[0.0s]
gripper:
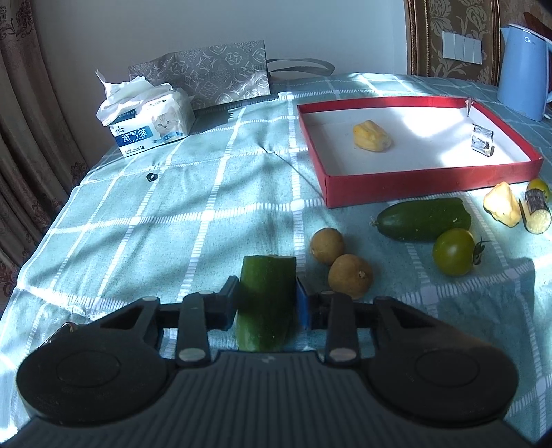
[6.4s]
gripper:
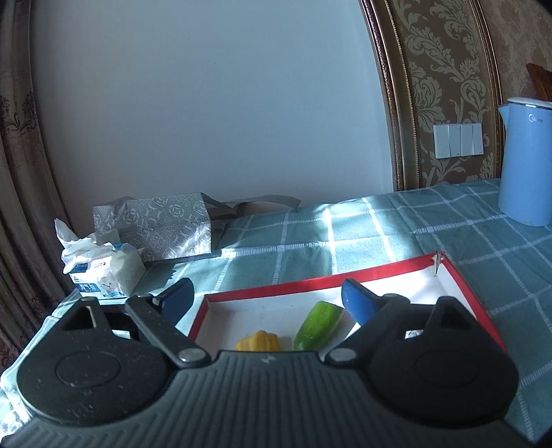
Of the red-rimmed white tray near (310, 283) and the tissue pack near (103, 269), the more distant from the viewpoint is the tissue pack.
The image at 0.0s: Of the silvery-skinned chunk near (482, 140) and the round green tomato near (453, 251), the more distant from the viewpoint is the silvery-skinned chunk.
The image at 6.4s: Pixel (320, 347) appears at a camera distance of 22 centimeters.
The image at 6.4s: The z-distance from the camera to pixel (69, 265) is 38 centimeters.
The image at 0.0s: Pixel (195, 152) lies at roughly 34 centimeters from the camera.
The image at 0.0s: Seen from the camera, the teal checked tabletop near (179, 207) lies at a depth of 26 centimeters.
